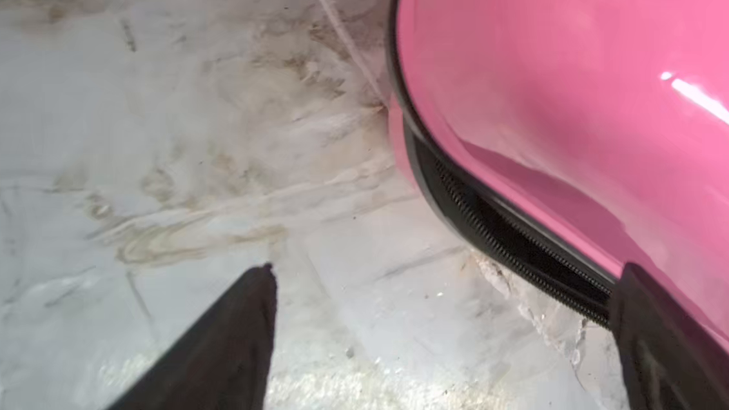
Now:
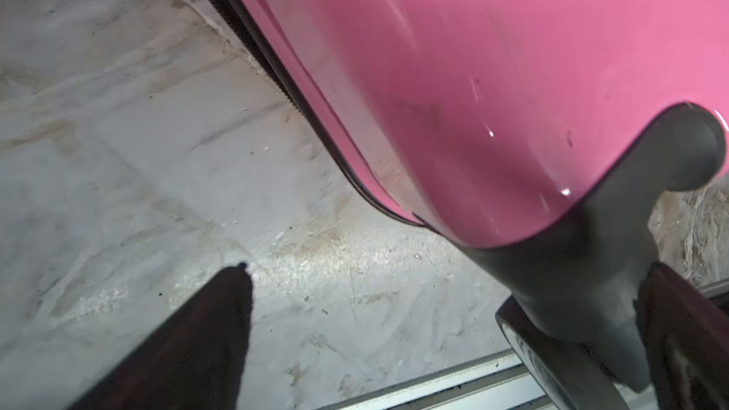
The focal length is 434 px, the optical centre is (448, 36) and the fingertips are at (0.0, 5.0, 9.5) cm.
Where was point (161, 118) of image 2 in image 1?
[358, 241]
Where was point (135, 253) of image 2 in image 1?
[304, 384]
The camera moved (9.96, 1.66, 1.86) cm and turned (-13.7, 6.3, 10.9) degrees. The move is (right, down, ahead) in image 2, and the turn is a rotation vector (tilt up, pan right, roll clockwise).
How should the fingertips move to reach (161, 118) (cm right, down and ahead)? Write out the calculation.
Match in image 1: (358, 241)
Lens distortion: small
With the camera's turn undone = (358, 241) rotated by (13.7, -6.3, -10.9) degrees = (346, 145)
Disparity in x = 346 - 161 = 185 px
Pixels from centre = 346 - 448 = -102 px
Depth = (focal length × move right - pixels from centre × move ahead) / disparity = (434 × 9.96 - (-102) × 1.86) / 185 = (4322.64 - (-189.72)) / 185 = 4512.36 / 185 = 24.4 cm
Right of the camera ≈ -16.2 cm
Down from the camera ≈ 4.3 cm
From the fingertips = (right, down, depth) - fingertips = (-16.2, 4.3, 24.4) - (0.0, 5.0, 9.5) = (-16.2, -0.7, 14.9) cm
Between the fingers? no
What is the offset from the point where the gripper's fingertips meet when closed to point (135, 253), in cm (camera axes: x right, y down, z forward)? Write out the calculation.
Match in image 1: (304, 384)
Lens distortion: small
With the camera's turn undone = (304, 384) rotated by (13.7, -6.3, -10.9) degrees = (327, 268)
Disparity in x = 327 - 135 = 192 px
Pixels from centre = 327 - 448 = -121 px
Depth = (focal length × move right - pixels from centre × move ahead) / disparity = (434 × 9.96 - (-121) × 1.86) / 192 = (4322.64 - (-225.06)) / 192 = 4547.7 / 192 = 23.7 cm
Right of the camera ≈ -17.2 cm
Down from the camera ≈ 11.0 cm
From the fingertips = (right, down, depth) - fingertips = (-17.2, 11.0, 23.7) - (0.0, 5.0, 9.5) = (-17.2, 6.0, 14.2) cm
Between the fingers? no
